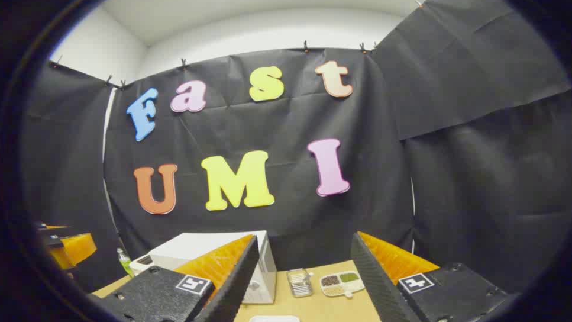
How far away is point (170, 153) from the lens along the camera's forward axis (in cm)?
86.5

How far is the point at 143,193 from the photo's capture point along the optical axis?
2.656 feet

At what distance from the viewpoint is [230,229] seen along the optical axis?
2.849 feet

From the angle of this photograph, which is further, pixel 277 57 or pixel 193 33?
pixel 193 33

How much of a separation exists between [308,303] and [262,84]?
1178mm

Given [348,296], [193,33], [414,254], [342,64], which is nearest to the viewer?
[348,296]

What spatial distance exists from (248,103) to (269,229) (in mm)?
743

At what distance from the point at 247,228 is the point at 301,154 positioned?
500 millimetres

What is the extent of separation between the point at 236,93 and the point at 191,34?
1112 millimetres

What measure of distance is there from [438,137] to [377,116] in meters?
0.383

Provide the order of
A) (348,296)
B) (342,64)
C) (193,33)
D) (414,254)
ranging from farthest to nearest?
1. (193,33)
2. (342,64)
3. (414,254)
4. (348,296)

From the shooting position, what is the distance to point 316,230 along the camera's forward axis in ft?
2.887

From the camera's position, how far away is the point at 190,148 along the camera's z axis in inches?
35.10

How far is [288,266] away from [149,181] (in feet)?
2.931

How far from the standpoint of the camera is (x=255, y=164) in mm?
926

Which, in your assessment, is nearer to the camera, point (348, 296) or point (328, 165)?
point (348, 296)

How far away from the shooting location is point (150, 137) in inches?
33.86

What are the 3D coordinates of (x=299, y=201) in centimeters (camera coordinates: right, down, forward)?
(6.1, 22.2, 89.5)

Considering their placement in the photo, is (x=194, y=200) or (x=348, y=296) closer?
(x=348, y=296)

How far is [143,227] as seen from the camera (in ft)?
2.528

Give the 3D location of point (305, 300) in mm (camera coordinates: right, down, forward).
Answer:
(57, 549, 487)

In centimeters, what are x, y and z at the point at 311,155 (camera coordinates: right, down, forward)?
(12.6, -2.8, 93.4)

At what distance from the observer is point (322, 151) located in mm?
928
